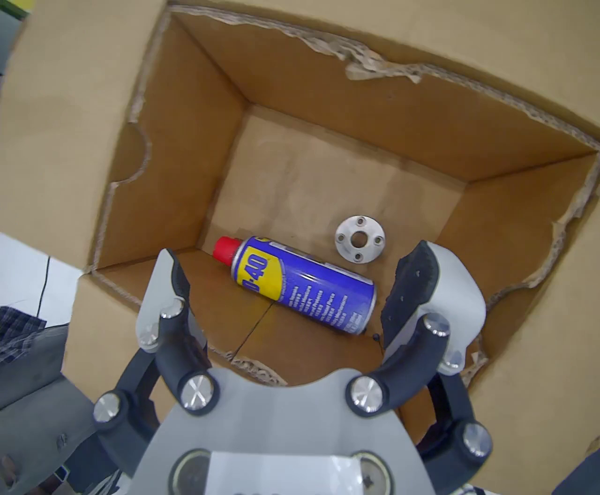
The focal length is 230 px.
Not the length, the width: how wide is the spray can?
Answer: 2.4 inches
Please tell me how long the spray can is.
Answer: 6.4 inches
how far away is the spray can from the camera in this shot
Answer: 9.5 inches
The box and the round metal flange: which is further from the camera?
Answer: the round metal flange
